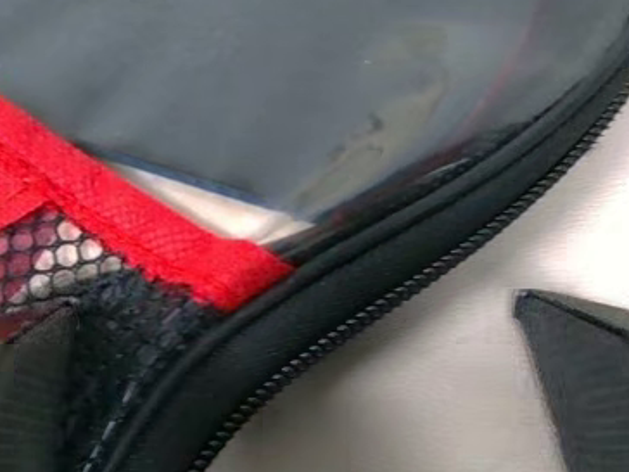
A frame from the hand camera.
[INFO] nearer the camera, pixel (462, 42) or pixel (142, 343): pixel (142, 343)
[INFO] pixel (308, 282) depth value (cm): 10.1
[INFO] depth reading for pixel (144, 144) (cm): 10.8
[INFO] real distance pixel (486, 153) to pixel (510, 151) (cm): 0.3
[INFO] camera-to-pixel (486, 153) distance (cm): 10.5
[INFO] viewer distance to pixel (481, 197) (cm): 10.5
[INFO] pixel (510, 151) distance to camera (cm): 10.5
